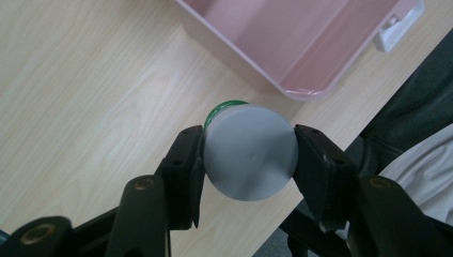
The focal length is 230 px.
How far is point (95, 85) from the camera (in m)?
0.278
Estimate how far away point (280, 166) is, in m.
0.096
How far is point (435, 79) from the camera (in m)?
0.370
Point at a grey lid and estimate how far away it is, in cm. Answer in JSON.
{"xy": [249, 151], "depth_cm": 9.4}
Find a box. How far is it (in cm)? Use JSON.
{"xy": [299, 36], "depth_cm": 28.5}
